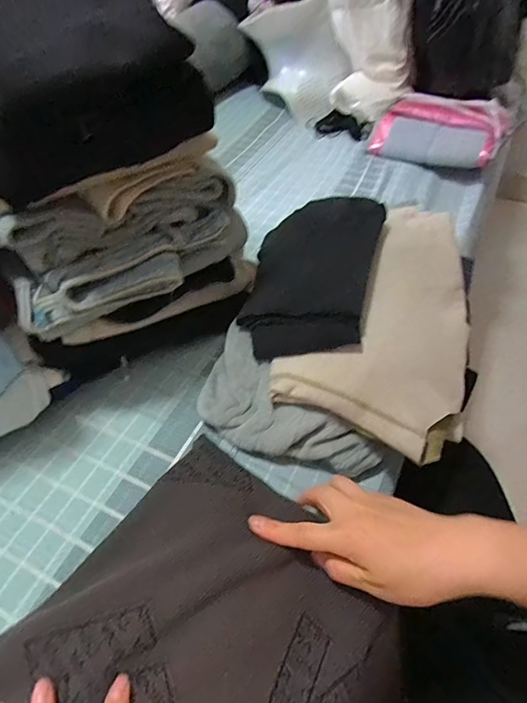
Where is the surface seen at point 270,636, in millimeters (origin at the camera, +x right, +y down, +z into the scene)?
(5, 212, 311)

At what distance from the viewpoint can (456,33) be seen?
926 mm

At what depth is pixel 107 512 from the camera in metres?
0.42

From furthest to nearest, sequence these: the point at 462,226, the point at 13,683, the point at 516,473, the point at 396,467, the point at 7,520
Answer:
the point at 516,473, the point at 462,226, the point at 396,467, the point at 7,520, the point at 13,683

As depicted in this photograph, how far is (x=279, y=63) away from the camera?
1111 mm

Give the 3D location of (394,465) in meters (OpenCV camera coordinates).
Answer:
(0.152, 0.133, 0.487)

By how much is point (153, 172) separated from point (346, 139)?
0.70 m

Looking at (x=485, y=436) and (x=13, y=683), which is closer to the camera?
(x=13, y=683)

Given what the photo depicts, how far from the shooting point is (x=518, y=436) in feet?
3.49

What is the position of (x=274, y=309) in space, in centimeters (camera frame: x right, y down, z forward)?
(1.3, -4.8, 47.9)

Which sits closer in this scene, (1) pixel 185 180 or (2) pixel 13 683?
(2) pixel 13 683

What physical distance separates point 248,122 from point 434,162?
18.81 inches

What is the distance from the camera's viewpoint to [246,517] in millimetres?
359

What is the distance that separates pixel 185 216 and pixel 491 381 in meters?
0.97

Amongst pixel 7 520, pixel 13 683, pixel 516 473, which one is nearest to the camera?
pixel 13 683

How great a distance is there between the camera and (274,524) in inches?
13.90

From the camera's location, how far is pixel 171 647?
299 millimetres

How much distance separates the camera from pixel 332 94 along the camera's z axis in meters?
1.00

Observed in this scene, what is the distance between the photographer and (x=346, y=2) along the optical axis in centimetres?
91.6

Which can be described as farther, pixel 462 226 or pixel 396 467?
pixel 462 226

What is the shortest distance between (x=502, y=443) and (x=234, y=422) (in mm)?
911

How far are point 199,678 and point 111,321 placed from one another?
35.2cm

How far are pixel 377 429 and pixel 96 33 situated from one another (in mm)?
444
